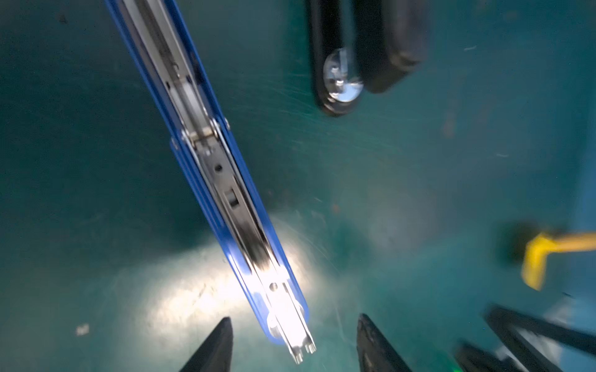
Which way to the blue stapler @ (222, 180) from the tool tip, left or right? left
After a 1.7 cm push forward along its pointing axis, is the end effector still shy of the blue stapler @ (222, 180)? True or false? True
